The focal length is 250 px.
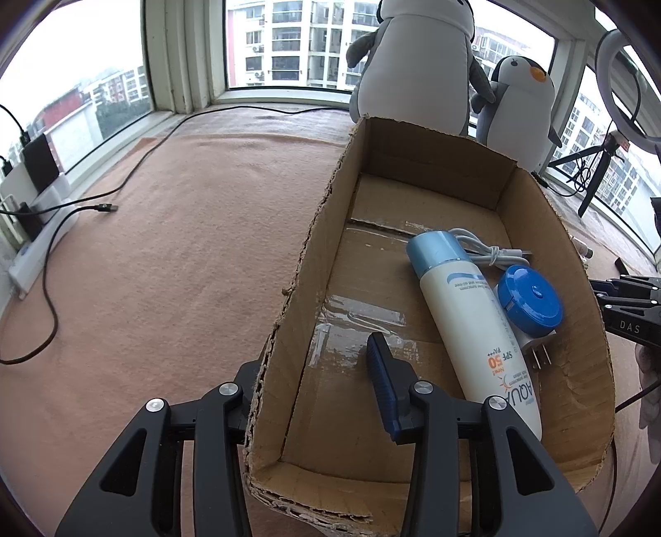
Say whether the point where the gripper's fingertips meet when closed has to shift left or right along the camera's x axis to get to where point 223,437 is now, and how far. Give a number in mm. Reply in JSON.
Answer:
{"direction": "left", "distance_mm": 28}

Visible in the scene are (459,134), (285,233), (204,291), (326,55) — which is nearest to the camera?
(204,291)

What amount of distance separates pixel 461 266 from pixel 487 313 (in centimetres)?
3.2

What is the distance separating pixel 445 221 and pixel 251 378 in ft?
0.631

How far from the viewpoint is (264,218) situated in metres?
0.191

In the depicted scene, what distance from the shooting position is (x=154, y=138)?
29.9 cm

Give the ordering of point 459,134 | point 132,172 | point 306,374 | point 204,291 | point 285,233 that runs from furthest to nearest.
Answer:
point 459,134, point 132,172, point 285,233, point 204,291, point 306,374

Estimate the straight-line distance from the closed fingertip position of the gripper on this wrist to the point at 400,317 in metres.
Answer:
0.046

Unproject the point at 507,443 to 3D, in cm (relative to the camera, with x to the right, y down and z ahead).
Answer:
(5.1, 4.8, 4.6)

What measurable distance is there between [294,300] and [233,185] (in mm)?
181

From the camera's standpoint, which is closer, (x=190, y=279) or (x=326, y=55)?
(x=190, y=279)

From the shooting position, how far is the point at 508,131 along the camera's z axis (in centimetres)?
26.5

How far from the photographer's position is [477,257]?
162mm

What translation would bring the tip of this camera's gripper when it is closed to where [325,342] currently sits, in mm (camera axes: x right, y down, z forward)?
(0, 1, 0)

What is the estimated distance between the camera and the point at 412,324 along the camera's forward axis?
5.53 inches

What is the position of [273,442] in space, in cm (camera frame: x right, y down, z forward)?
(-1.9, 6.3, 7.9)

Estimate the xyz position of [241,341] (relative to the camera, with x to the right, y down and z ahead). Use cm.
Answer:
(-4.7, 3.7, 13.2)

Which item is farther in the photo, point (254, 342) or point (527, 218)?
point (527, 218)

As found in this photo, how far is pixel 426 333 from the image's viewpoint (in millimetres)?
136

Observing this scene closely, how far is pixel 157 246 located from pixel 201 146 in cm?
18.5

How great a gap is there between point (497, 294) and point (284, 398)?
126 mm

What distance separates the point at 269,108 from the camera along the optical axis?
0.377 meters

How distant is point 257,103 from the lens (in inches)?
15.63

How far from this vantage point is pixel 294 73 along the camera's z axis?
382 millimetres

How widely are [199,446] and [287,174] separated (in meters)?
0.232

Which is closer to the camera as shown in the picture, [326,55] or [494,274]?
[494,274]

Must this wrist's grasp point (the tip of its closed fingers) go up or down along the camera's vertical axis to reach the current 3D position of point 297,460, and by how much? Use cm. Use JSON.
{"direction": "down", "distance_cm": 5.0}
